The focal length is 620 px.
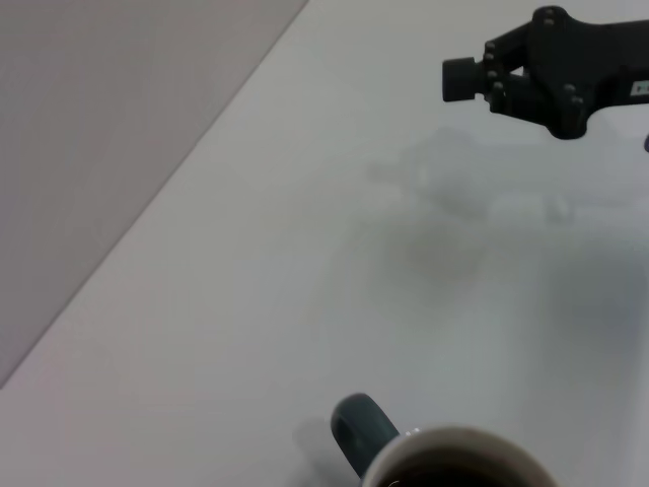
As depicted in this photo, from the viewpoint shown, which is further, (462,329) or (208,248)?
(208,248)

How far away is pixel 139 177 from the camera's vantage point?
1.581ft

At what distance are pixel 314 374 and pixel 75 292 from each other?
0.188 m

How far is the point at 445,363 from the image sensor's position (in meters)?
0.401

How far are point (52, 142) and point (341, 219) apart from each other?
210mm

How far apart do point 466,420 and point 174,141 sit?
1.029 feet

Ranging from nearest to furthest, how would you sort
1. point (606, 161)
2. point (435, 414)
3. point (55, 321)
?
point (435, 414) → point (55, 321) → point (606, 161)

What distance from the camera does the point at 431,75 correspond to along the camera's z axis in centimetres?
57.8

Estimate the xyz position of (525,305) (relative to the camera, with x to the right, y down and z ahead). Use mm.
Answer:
(142, 41, 423)

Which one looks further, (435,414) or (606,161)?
(606,161)

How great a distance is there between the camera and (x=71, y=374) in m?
0.413

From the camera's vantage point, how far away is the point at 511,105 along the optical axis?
36.1cm

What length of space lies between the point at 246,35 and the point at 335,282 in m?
0.262

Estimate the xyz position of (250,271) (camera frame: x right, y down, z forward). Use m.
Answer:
(-0.050, 0.019, 0.458)

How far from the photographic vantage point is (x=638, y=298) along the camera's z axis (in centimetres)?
42.1

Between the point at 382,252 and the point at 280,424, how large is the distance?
0.149 metres

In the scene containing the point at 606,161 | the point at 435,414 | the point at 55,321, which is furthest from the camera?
the point at 606,161

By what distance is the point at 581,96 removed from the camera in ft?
1.113

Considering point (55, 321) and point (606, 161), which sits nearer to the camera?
point (55, 321)

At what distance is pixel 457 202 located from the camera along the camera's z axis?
0.483 meters

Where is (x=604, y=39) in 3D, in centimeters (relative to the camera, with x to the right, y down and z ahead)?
(16.3, -11.8, 35.5)

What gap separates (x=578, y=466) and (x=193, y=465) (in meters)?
0.223

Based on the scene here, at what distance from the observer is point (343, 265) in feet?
1.492
